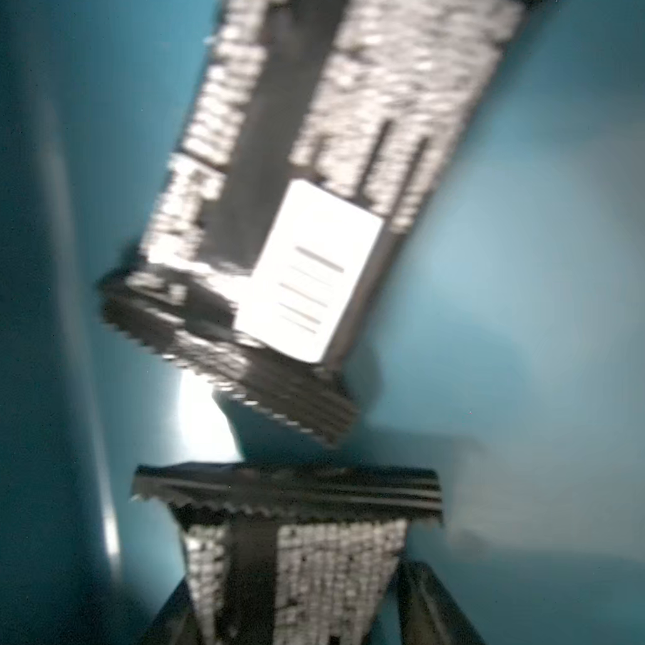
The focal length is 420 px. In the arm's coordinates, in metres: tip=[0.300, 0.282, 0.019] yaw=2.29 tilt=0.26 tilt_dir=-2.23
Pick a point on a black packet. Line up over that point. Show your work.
Black packet: at (290, 607)
Spot straight below the gripper: (321, 594)
Gap right in the picture ≈ -0.005 m
Gap up in the picture ≈ 0.011 m, ignoring height (the point only appears below the landing spot because of the viewpoint)
Picture right, in the arm's axes = (cos(yaw), sin(yaw)) = (cos(2.29), sin(2.29)) = (-0.659, 0.752)
Picture up, in the arm's axes = (-sin(yaw), cos(yaw)) = (-0.752, -0.659)
Move = gap right × picture right + gap up × picture up = -0.005 × (-0.659, 0.752) + 0.011 × (-0.752, -0.659) = (-0.005, -0.011) m
New position = tip + move = (0.300, 0.282) + (-0.005, -0.011) = (0.295, 0.271) m
Distance to move = √((-0.005)² + (-0.011)²) = 0.012 m
Lined up before the move (within 0.02 m)? 0.012 < 0.02, so yes
